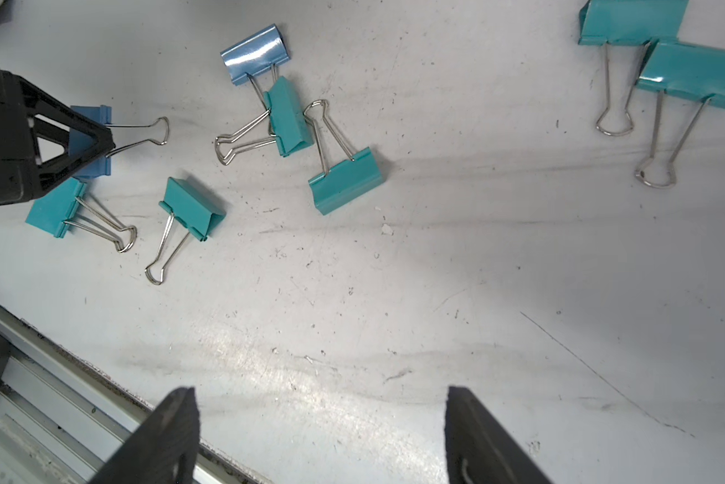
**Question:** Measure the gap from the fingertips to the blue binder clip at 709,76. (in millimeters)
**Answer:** 283 millimeters

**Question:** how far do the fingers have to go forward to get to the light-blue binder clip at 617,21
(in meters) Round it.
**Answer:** 0.19 meters

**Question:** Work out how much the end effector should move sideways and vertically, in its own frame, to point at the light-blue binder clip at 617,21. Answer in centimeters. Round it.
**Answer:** 18 centimeters to the right; 8 centimeters up

